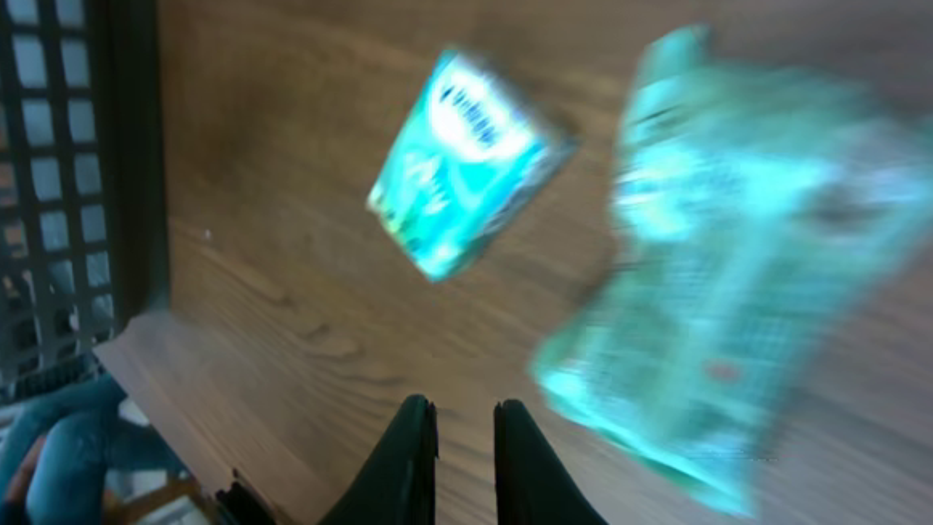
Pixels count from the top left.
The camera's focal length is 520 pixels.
**Does the direction the gripper faces take it within 0.035 meters of the small teal packet?**
Yep

**Along the gripper's forward direction, how far do the fingertips have left to the small teal packet in m? A rough figure will do.**
0.10 meters

